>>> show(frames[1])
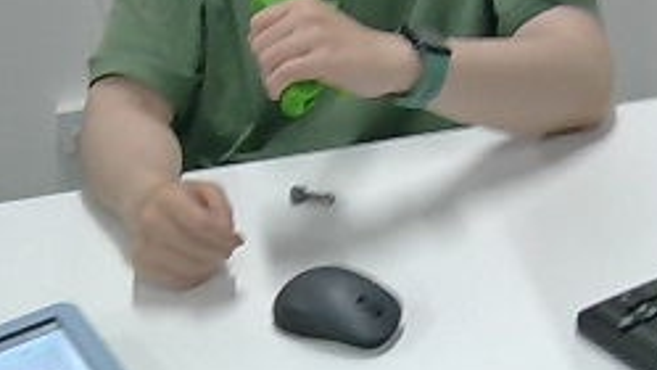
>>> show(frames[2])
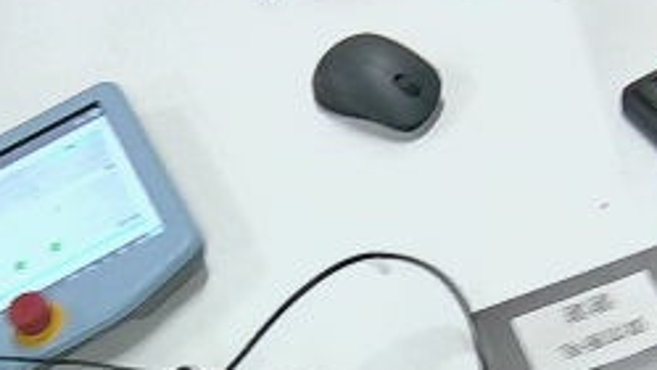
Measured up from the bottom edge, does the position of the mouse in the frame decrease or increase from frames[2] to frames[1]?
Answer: decrease
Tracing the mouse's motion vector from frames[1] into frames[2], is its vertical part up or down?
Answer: up
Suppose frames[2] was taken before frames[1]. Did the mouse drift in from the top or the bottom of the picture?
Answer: the top
